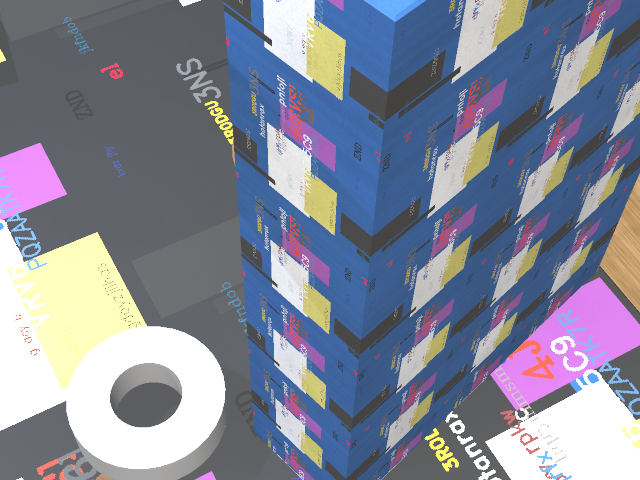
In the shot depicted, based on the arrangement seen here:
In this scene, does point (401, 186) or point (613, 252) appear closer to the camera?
point (401, 186)

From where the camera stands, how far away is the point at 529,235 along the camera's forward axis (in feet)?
1.271

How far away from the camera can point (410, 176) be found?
0.268 meters

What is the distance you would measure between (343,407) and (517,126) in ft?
0.399

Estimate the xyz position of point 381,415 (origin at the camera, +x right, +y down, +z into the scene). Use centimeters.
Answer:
(2.3, 6.7, 39.0)

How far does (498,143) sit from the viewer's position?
0.988 ft

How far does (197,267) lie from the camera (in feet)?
1.703

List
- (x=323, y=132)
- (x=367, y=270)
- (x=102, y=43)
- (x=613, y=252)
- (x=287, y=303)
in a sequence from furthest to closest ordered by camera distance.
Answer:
(x=613, y=252), (x=102, y=43), (x=287, y=303), (x=367, y=270), (x=323, y=132)

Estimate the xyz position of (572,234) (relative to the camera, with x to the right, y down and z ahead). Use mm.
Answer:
(107, -2, 436)

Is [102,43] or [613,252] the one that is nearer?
[102,43]

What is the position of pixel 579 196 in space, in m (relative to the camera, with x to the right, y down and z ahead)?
(0.103, -0.017, 0.406)

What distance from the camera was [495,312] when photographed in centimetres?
42.1

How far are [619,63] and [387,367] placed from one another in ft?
0.422

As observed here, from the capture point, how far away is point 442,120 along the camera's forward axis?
261mm

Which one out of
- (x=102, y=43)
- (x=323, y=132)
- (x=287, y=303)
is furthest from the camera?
(x=102, y=43)

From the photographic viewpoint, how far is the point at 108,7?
2.062 feet

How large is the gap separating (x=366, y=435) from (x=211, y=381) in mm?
97

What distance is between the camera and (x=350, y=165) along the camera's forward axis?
260 mm

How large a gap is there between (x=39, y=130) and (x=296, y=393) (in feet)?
0.850

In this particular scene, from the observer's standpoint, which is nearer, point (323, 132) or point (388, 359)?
point (323, 132)

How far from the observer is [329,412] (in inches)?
14.88

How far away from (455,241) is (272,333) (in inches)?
3.27

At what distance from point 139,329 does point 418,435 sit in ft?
0.448
